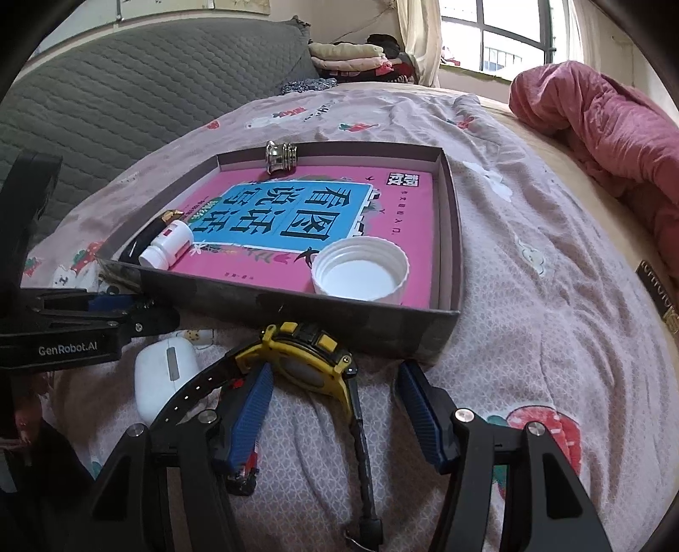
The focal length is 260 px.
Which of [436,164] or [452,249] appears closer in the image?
[452,249]

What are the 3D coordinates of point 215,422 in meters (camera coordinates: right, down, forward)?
(-0.039, 0.040, 0.070)

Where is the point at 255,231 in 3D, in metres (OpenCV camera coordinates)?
(-0.065, -0.053, 0.196)

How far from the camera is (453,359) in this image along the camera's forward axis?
0.116 metres

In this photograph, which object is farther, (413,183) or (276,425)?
(413,183)

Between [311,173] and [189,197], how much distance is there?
159 mm

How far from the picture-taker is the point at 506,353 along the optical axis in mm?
110

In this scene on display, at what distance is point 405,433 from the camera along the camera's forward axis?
3.96 inches

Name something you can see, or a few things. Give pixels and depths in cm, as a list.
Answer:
- white earbud case [166, 377]: 11.1 cm
- watch strap [361, 445]: 9.5 cm
- yellow-and-black watch [306, 361]: 10.3 cm

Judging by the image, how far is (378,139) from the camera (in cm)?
34.8

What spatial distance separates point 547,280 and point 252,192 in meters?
0.285

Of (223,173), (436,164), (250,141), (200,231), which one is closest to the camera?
(200,231)

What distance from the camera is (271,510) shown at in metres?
0.079

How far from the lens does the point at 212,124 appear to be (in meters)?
0.563

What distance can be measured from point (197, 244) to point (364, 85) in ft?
4.799

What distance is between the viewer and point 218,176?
30.7 cm

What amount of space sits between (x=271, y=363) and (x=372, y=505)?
7.7 cm

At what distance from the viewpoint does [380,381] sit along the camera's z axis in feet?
0.387
